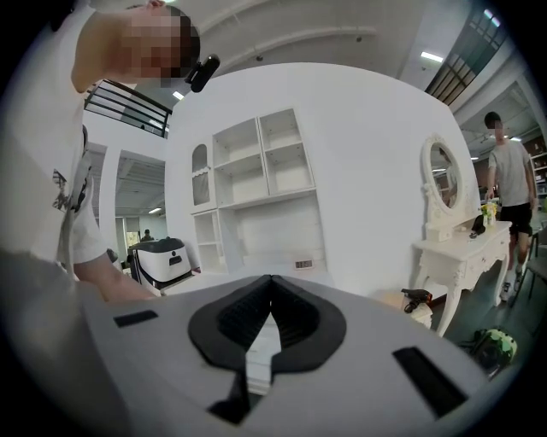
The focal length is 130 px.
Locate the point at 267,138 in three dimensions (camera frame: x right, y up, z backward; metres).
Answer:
(-0.046, 0.604, -0.943)

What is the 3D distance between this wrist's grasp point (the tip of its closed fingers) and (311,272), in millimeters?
742

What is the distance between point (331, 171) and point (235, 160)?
0.711m

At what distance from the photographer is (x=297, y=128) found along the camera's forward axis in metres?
0.979

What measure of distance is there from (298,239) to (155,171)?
311.5 cm

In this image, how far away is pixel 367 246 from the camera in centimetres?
81.4

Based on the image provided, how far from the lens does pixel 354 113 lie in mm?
812

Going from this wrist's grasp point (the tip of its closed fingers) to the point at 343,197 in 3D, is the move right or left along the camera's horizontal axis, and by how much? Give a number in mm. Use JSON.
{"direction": "right", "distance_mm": 520}

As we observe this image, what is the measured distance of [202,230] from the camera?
1.036 meters

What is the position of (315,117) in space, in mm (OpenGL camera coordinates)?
(365, 823, -913)

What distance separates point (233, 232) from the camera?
1040mm

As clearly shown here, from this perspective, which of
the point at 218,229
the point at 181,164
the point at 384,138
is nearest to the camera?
the point at 384,138

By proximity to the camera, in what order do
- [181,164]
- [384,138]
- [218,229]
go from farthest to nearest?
[181,164] > [218,229] > [384,138]

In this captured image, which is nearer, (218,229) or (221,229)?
(221,229)

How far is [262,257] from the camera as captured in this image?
3.436 ft

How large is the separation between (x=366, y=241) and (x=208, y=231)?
1305 mm

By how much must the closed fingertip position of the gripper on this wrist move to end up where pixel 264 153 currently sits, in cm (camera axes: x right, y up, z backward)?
(-4.8, 46.1, -70.6)

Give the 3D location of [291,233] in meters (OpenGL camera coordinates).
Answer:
(0.153, -0.156, -1.020)

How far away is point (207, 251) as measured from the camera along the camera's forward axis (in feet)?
3.398

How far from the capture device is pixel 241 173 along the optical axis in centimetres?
111.7

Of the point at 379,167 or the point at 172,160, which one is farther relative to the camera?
the point at 172,160

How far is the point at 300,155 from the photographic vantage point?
93.0 cm

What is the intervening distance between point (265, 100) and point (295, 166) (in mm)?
830

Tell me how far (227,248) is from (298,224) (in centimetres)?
58.0

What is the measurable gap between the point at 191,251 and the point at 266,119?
5.229 feet

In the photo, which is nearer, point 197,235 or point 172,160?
point 197,235

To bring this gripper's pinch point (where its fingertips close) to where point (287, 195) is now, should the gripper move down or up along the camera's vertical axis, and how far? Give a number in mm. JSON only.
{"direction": "up", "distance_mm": 174}
